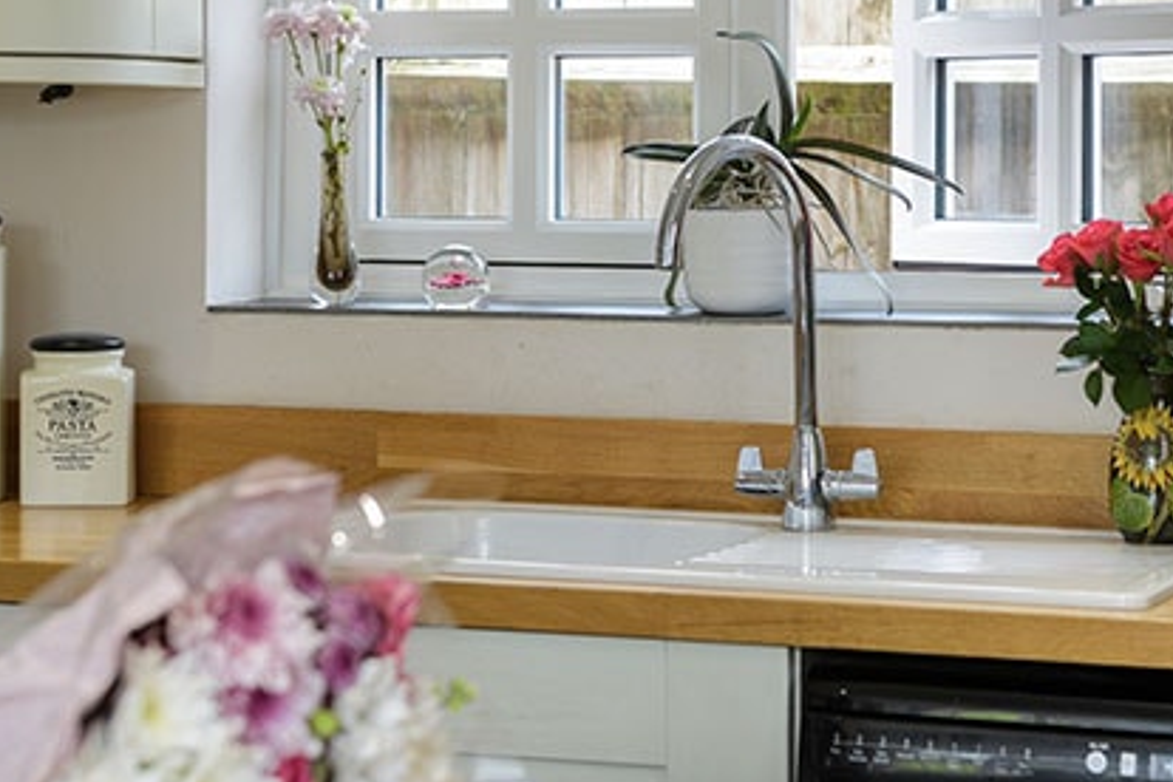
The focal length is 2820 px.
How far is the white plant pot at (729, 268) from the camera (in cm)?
335.0
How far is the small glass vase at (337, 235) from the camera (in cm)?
354.1
